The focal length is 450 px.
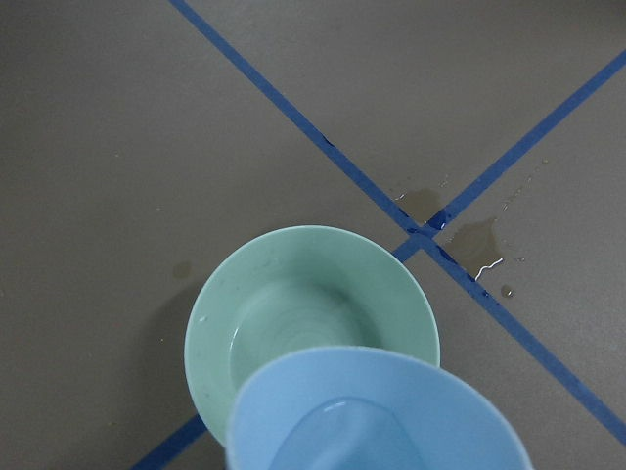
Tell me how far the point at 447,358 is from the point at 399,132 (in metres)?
0.16

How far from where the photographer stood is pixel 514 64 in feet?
1.22

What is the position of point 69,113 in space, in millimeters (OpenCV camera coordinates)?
(-171, -85, 317)

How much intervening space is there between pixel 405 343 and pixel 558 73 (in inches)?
10.93

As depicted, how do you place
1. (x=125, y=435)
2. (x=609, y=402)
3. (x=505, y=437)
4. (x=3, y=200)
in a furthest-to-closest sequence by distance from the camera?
1. (x=3, y=200)
2. (x=609, y=402)
3. (x=125, y=435)
4. (x=505, y=437)

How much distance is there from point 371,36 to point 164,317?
0.27m

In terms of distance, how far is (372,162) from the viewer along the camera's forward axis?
317 millimetres

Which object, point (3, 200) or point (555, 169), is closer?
point (3, 200)

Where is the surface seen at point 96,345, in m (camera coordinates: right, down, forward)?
(-0.120, 0.062, 0.250)

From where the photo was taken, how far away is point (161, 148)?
1.016 feet

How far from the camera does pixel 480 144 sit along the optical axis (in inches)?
13.05

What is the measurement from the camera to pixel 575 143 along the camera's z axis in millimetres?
339

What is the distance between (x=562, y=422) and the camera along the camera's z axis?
0.25 meters

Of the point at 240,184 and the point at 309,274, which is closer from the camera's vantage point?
the point at 309,274

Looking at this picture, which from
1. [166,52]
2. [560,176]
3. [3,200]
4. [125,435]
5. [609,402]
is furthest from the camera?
[166,52]

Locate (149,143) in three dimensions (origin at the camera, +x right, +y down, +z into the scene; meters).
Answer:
(-0.113, -0.062, 0.311)

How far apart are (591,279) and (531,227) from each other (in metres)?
0.05

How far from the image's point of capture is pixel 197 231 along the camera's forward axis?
0.931 feet

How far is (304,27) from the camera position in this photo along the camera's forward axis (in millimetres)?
372

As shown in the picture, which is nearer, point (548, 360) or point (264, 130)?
point (548, 360)

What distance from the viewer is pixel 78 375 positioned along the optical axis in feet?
0.79

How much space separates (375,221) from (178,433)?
16.9cm

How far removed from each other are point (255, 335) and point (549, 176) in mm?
235
